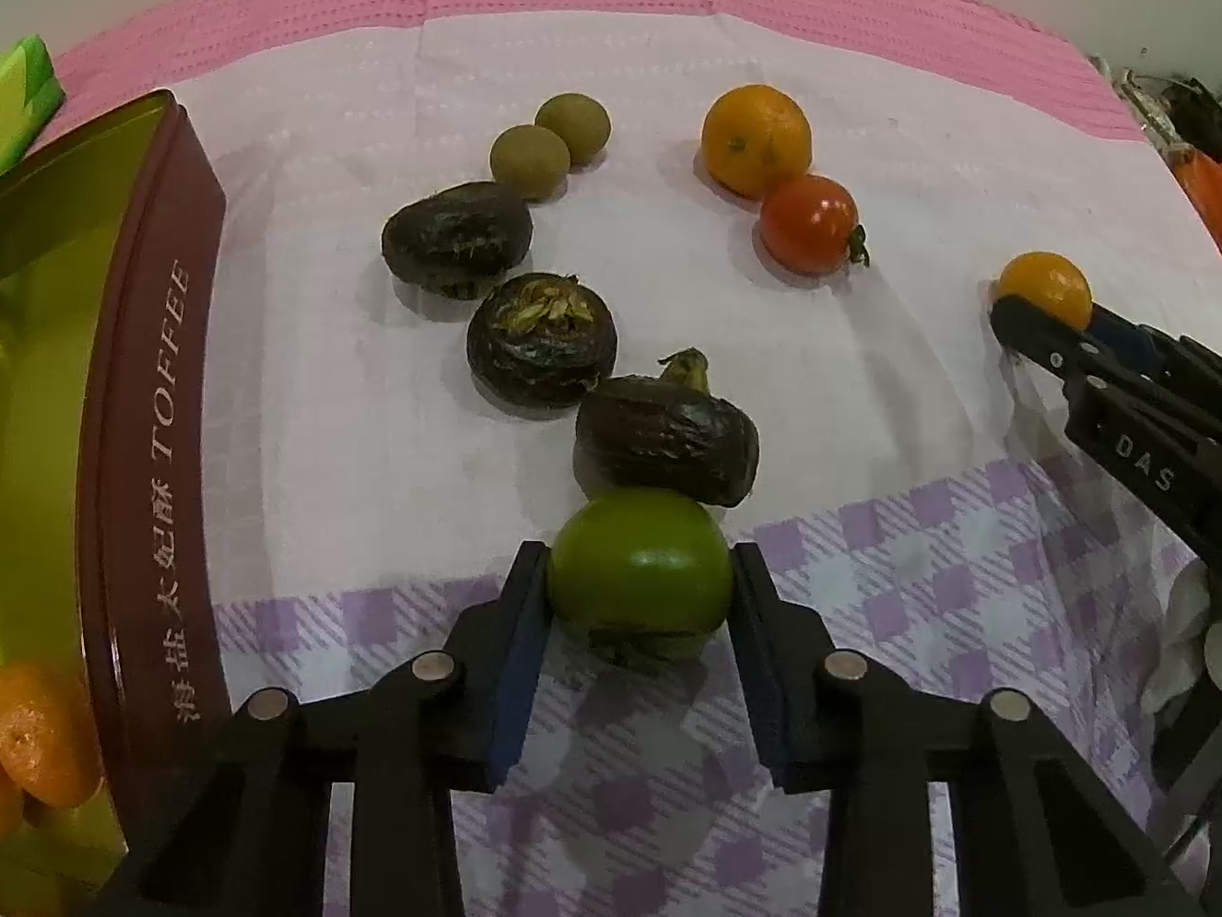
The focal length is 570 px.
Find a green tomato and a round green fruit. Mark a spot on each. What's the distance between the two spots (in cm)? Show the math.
Green tomato: at (641, 562), depth: about 9.9 cm
Round green fruit: at (575, 117), depth: about 16.5 cm
Gap across the image: about 12.4 cm
Depth gap = 16.5 - 9.9 = 6.6 cm
Total distance = sqrt(gap across the image^2 + depth gap^2) = sqrt(12.4^2 + 6.6^2) = 14.0 cm
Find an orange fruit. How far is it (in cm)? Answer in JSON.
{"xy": [754, 134], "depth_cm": 16.1}
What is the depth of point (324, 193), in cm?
16.1
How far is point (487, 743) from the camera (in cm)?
6.5
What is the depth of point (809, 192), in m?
0.158
